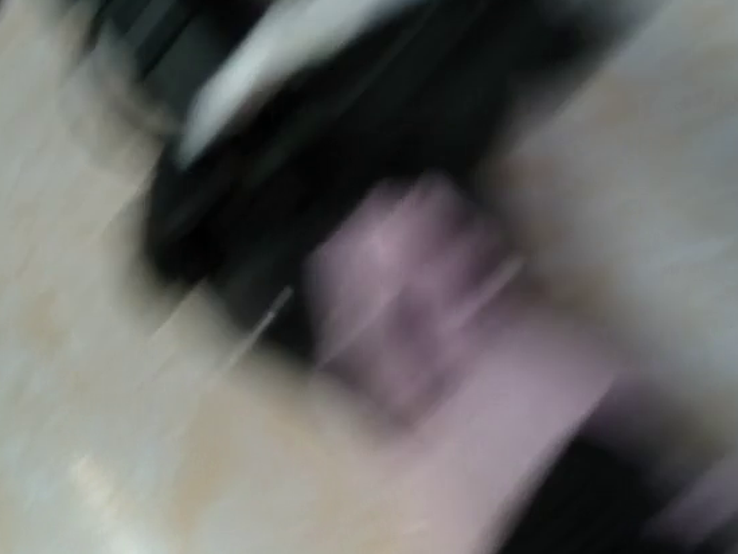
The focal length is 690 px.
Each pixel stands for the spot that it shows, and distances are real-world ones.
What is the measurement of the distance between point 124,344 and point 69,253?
5.9 cm

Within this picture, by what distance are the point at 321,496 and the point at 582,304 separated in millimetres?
112

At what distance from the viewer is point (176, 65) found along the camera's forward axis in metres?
0.170

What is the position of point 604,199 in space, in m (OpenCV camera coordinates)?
(0.087, -0.029, 0.246)

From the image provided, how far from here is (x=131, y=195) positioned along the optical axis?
29.9 centimetres

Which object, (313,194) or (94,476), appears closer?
(313,194)

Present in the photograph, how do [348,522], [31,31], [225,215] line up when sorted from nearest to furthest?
[225,215] < [348,522] < [31,31]

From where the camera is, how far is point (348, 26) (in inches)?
4.47

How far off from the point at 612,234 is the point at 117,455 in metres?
0.203

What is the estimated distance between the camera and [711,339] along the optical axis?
0.217 m

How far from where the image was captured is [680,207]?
238 millimetres

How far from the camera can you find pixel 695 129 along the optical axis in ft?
0.816

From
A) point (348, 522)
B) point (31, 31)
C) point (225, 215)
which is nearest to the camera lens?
point (225, 215)

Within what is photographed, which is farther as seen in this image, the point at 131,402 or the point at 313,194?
the point at 131,402

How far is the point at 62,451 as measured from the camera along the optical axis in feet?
0.838

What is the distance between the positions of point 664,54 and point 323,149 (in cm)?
18.3

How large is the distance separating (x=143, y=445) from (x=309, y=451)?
6.7 cm

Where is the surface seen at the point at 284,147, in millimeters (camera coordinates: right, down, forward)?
(-19, -30, 154)

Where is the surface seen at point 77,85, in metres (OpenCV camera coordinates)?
(-0.155, -0.102, 0.340)

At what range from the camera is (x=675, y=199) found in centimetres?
24.0

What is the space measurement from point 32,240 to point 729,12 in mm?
331

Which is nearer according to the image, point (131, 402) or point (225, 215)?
point (225, 215)

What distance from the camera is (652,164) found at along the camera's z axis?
0.810ft
